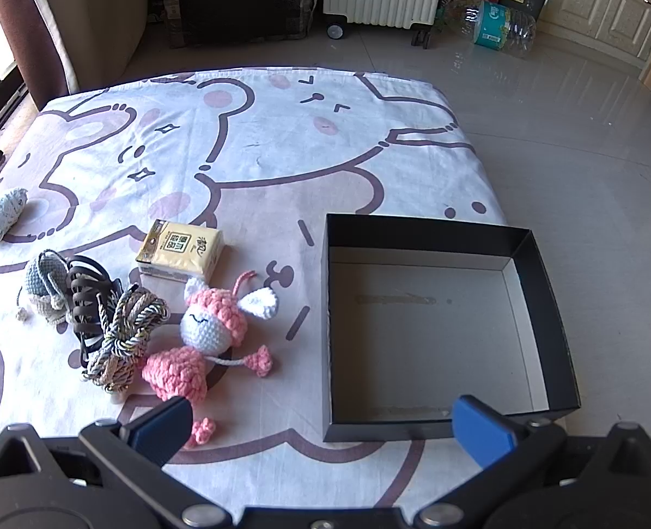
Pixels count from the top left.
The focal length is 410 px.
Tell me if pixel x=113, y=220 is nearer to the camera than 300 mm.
no

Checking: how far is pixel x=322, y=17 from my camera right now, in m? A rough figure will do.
It's 1.16 m away.

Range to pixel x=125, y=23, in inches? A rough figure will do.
Roughly 34 in from the viewpoint.

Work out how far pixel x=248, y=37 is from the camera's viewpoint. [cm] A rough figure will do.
Pixel x=248, y=37 sits about 105 cm away.

